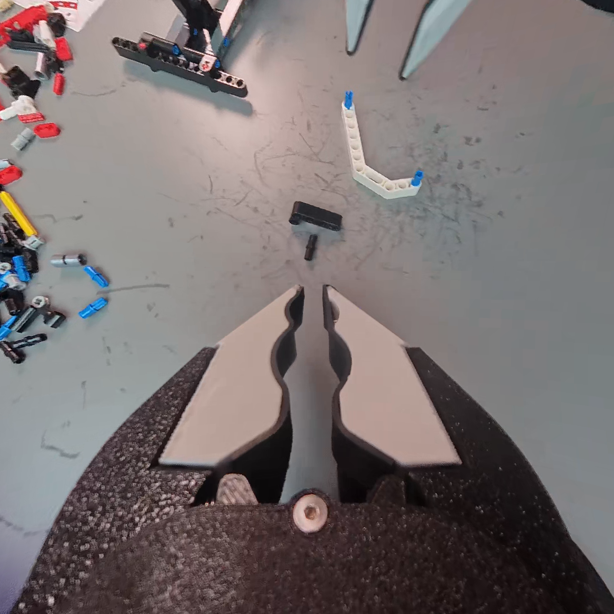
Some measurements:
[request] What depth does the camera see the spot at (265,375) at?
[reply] 8.6 centimetres
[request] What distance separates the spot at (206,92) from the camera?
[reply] 22.3 centimetres
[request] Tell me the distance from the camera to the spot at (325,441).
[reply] 15.9 centimetres
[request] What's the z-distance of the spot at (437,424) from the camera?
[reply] 6.9 centimetres
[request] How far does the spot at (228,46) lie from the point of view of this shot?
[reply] 23.2 centimetres
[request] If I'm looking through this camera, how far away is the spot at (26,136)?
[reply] 21.6 centimetres
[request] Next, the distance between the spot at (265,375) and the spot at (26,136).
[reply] 25.7 centimetres
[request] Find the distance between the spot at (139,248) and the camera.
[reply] 19.5 centimetres
